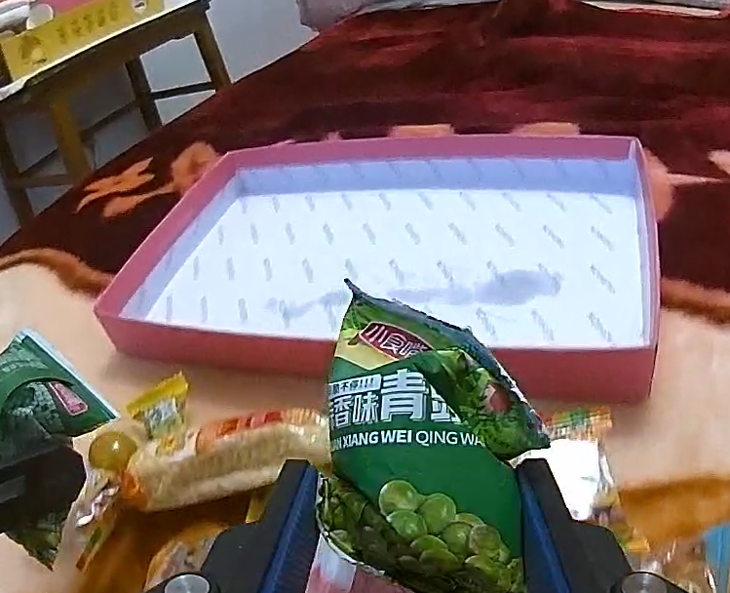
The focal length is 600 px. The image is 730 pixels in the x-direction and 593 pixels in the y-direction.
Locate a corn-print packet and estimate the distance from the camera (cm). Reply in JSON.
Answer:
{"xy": [222, 456], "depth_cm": 21.1}

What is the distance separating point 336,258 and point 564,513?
0.264 m

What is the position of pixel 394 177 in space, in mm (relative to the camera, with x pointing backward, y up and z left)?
(-389, 78, -19)

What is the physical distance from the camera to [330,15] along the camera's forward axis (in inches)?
45.68

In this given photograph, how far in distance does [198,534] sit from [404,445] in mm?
146

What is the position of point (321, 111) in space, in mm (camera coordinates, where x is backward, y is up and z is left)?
(-535, 170, 42)

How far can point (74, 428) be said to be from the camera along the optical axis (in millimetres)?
165

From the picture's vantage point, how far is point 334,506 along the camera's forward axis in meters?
0.105

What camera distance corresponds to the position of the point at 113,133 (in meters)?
1.661

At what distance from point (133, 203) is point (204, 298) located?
17.5cm

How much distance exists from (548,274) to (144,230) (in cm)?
30.1

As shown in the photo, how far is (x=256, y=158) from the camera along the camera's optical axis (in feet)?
1.374

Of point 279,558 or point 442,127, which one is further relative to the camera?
point 442,127

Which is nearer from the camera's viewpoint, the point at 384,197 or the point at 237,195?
the point at 384,197

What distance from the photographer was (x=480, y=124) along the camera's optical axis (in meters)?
0.462

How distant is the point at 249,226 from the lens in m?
0.394

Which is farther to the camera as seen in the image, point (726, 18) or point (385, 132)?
point (726, 18)

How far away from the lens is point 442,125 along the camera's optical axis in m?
0.442
